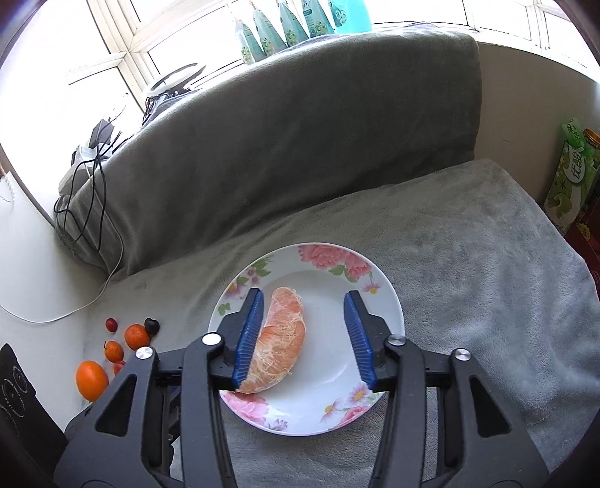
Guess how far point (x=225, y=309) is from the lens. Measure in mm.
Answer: Somewhere near 223 millimeters.
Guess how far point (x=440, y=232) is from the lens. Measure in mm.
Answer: Somewhere near 222 millimeters.
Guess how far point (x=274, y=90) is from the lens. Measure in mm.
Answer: Somewhere near 218 millimeters.
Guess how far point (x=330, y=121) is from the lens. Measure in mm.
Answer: Somewhere near 249 millimeters.
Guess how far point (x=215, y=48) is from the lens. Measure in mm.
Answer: Somewhere near 692 millimeters.
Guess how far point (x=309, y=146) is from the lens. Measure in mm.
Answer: Somewhere near 272 millimeters.
